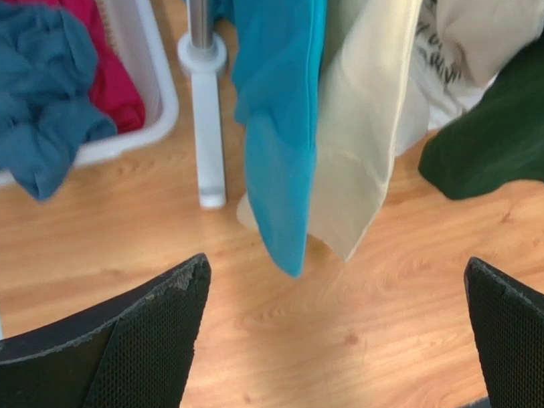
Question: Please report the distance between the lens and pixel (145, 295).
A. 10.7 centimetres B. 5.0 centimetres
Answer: A

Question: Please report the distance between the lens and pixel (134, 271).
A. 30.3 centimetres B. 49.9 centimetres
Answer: B

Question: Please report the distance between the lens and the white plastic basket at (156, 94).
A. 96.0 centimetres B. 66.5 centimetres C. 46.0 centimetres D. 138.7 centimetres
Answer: C

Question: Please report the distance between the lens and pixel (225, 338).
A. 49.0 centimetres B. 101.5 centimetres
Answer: A

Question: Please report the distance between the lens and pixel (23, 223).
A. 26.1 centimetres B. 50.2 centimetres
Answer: B

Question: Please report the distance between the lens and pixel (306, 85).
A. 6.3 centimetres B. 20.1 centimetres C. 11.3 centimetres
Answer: B

